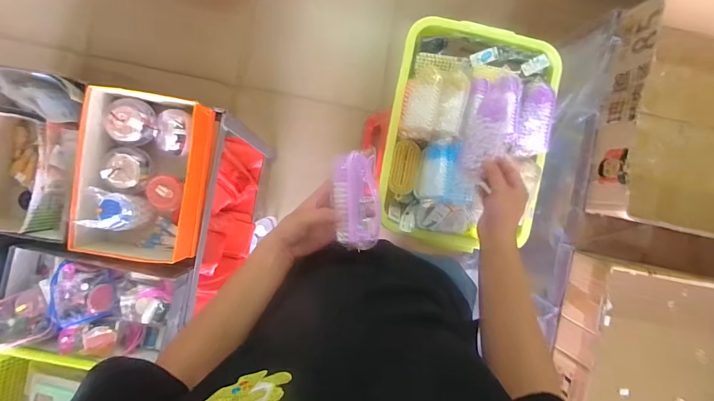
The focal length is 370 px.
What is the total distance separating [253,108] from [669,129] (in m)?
1.478

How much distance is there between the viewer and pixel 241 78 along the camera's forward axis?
1669 mm

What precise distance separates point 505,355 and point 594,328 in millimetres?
417

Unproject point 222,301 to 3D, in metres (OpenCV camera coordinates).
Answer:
(-0.183, 0.137, 0.503)

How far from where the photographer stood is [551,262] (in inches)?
36.25

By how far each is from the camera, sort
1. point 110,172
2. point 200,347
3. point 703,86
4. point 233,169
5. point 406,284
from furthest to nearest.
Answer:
point 233,169, point 703,86, point 110,172, point 406,284, point 200,347

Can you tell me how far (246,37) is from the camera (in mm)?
1648

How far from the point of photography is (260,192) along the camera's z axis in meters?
1.474

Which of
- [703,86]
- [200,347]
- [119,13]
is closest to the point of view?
[200,347]

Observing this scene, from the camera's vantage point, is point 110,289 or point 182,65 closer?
point 110,289

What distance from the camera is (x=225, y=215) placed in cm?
129.5

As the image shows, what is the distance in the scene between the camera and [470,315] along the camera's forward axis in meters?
0.665

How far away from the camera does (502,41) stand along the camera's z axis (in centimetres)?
84.8

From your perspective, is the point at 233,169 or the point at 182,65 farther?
the point at 182,65

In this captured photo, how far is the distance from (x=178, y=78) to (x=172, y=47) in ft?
0.427

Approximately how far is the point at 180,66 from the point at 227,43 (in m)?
0.226

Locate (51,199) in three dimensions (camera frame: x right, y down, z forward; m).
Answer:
(-0.614, -0.002, 0.745)

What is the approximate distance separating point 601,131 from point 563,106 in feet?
0.486

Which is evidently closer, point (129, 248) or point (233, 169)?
point (129, 248)

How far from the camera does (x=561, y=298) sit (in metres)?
0.864

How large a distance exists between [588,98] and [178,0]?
5.176 feet

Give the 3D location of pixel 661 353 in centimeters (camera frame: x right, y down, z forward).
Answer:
(75.6, 38.0, 91.8)

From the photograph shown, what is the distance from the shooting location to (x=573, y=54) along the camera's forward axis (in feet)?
3.061
